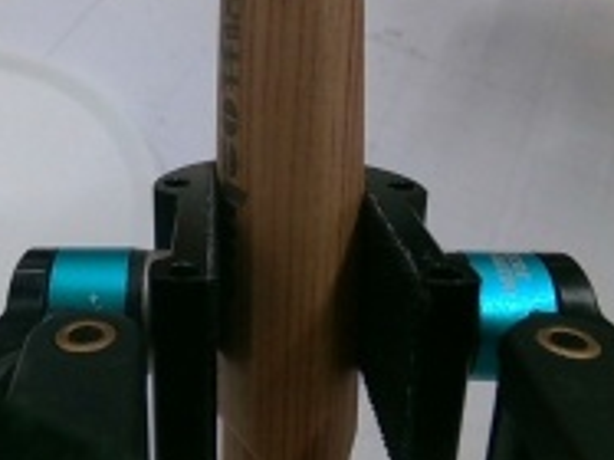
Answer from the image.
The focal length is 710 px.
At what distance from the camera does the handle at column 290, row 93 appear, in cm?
7.9 cm.
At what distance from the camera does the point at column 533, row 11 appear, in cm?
46.2 cm.
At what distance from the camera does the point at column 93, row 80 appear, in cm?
36.8 cm.
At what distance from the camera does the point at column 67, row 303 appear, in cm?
7.1 cm.
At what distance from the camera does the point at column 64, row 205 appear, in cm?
31.3 cm.
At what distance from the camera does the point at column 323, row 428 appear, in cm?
9.3 cm.
